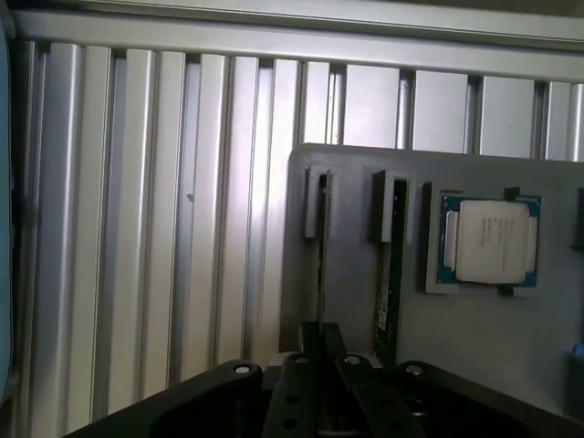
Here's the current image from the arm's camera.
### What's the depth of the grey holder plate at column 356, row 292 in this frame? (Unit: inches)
7.6 inches, roughly.

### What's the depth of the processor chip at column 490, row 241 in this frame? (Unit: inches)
7.2 inches, roughly.

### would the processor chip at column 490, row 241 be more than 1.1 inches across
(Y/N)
Y

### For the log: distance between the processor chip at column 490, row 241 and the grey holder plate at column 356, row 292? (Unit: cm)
~7.3 centimeters

